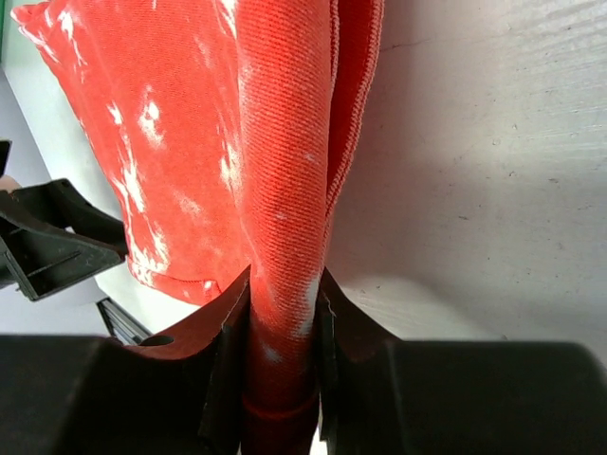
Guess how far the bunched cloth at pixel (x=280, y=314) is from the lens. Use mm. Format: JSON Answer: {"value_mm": 93}
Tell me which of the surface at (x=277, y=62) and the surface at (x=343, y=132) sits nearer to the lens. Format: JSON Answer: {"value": "surface at (x=277, y=62)"}
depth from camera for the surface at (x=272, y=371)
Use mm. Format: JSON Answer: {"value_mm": 97}
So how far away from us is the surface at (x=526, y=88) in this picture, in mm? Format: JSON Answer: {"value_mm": 95}
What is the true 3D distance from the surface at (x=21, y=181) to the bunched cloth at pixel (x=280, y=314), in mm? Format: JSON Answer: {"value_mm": 848}
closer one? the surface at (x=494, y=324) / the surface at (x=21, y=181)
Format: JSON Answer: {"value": "surface at (x=494, y=324)"}
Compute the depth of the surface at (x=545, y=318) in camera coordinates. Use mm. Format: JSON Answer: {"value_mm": 114}
